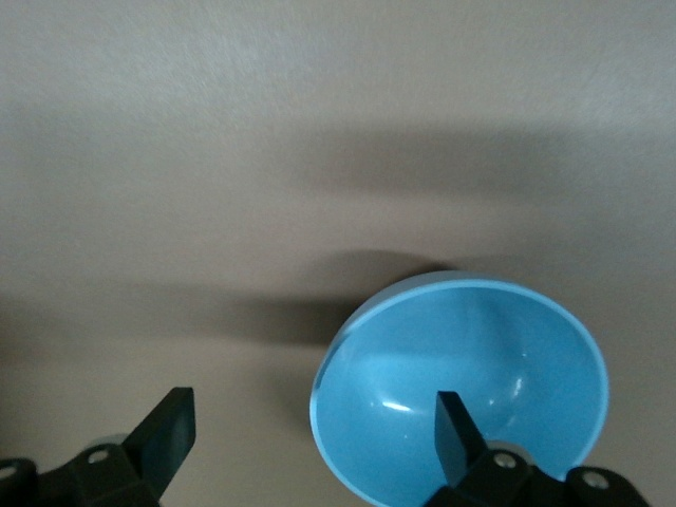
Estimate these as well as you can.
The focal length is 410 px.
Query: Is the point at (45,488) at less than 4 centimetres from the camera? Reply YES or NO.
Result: NO.
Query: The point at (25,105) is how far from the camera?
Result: 20.1 centimetres.
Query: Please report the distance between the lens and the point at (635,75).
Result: 19.4 centimetres.
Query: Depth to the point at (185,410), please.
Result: 14.3 centimetres.
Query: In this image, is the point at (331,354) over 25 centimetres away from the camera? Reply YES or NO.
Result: NO.
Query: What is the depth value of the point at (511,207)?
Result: 21.5 centimetres.
